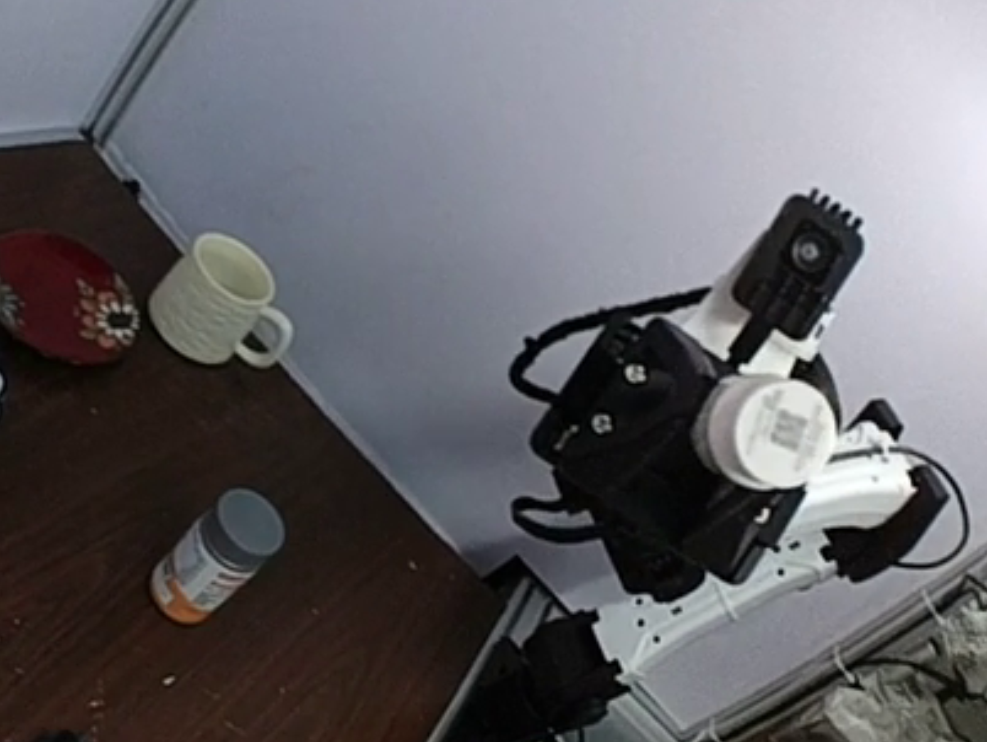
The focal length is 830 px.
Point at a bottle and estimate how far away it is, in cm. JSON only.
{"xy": [236, 539], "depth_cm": 51.0}
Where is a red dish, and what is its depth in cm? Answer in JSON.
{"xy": [50, 288], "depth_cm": 68.3}
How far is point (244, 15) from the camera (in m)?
0.848
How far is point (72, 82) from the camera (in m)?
0.839
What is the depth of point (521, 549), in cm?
88.7
